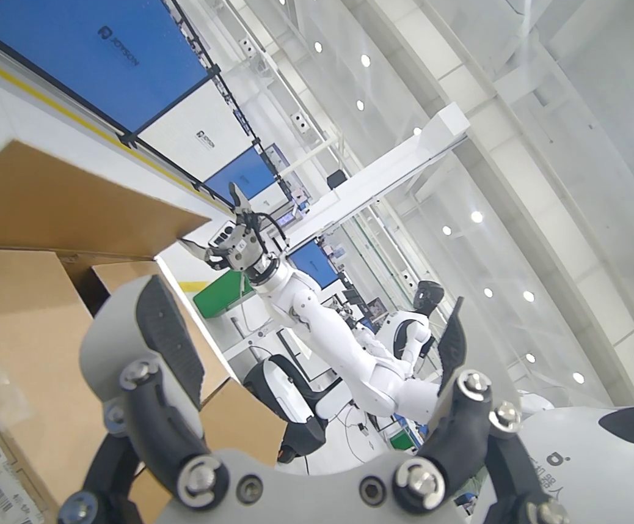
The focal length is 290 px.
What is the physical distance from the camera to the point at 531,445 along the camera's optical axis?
1.119 ft

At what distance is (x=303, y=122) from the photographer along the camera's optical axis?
20.385ft

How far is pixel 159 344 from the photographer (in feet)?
0.272

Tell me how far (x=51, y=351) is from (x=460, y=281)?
7102 millimetres

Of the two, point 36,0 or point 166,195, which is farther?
point 166,195

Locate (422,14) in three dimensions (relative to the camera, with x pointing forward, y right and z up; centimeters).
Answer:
(415.0, 146.6, 346.5)

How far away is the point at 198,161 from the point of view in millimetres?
3580

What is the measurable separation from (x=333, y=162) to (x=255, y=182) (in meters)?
2.351

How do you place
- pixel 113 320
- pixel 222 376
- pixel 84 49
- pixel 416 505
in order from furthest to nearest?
pixel 84 49 > pixel 222 376 > pixel 113 320 > pixel 416 505

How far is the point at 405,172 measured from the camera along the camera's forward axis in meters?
4.674

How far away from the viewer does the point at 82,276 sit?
0.351 meters

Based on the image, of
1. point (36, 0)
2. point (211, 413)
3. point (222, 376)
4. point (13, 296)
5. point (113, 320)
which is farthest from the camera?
point (36, 0)

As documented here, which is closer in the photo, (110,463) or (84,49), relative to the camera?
(110,463)

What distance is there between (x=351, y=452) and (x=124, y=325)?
398.7 cm

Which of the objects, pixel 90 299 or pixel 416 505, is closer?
pixel 416 505

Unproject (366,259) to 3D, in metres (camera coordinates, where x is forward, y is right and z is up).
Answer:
(6.687, 1.138, 0.053)

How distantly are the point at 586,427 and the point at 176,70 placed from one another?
10.316ft

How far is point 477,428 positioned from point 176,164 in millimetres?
3930

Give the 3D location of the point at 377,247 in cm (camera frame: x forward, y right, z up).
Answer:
(670.4, 137.2, 31.5)

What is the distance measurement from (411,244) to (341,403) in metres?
5.318

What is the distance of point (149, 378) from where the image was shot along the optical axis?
0.239 ft

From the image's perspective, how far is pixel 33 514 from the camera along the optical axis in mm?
160

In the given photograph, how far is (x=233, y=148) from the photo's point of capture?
3.727 m
